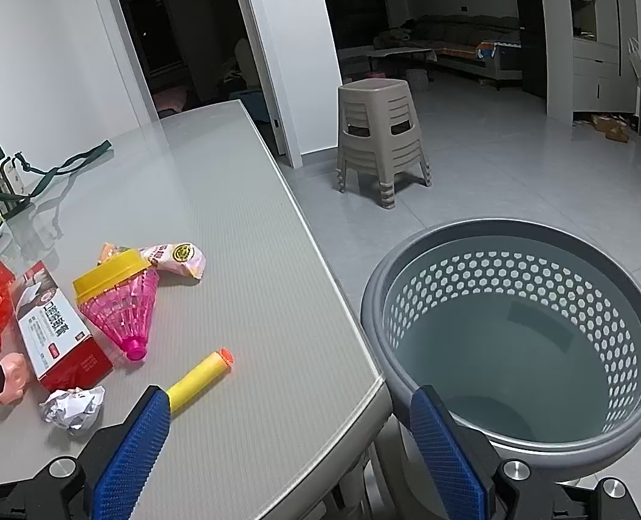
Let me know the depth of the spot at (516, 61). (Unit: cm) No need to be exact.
approx. 351 cm
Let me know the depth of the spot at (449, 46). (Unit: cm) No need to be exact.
approx. 422 cm
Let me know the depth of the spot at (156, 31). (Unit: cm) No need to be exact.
approx. 435 cm
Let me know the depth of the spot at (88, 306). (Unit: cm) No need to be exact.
approx. 24 cm
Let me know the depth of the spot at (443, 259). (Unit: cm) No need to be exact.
approx. 37 cm
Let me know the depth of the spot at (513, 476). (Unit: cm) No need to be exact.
approx. 6 cm
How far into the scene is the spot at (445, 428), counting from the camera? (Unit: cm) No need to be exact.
approx. 9 cm
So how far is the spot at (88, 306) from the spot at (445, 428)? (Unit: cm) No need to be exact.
approx. 26 cm
